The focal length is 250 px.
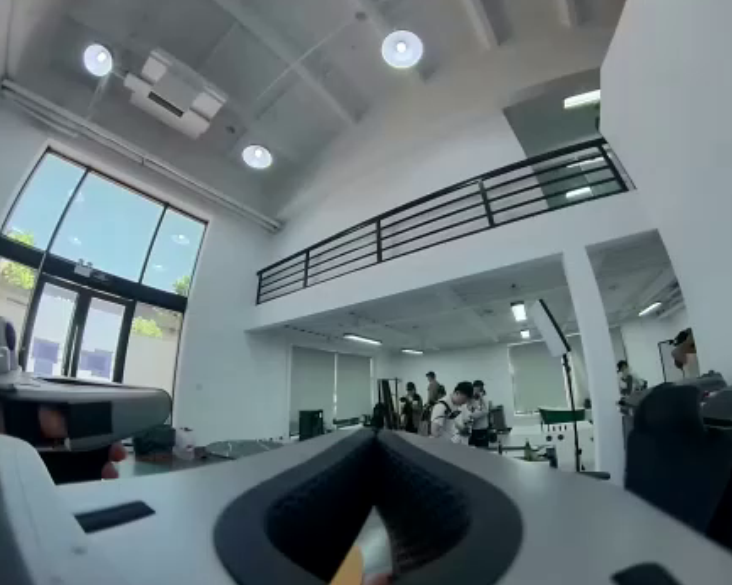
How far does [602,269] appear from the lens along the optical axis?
8.254 feet

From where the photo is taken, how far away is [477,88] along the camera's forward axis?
2.959 meters

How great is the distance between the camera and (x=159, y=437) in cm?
276.8

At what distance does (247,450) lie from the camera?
185.9 centimetres

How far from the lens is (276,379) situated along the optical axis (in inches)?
190.87

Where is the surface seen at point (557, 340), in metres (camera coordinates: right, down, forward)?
(1.158, 0.287, 1.300)

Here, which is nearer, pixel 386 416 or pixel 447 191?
pixel 447 191

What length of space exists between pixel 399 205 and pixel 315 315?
192.9 cm

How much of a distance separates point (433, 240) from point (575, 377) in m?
5.633

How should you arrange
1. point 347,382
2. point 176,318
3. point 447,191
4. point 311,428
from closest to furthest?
point 447,191 → point 176,318 → point 311,428 → point 347,382

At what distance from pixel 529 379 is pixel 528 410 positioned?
789 millimetres

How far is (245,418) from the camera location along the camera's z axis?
4.106 metres

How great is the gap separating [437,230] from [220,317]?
12.716ft

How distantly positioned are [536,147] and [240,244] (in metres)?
5.640

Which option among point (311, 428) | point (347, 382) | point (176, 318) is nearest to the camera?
point (176, 318)

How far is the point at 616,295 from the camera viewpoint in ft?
10.515

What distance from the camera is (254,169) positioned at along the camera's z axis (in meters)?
4.884

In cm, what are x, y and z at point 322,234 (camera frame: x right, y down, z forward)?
(-74.5, -98.6, 423.8)

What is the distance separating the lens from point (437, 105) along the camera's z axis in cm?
331.9

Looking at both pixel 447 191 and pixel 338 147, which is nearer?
pixel 447 191

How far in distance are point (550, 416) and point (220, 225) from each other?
27.349 ft

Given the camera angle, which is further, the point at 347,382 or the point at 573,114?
the point at 347,382

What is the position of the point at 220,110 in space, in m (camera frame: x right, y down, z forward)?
(-2.505, -3.108, 3.549)
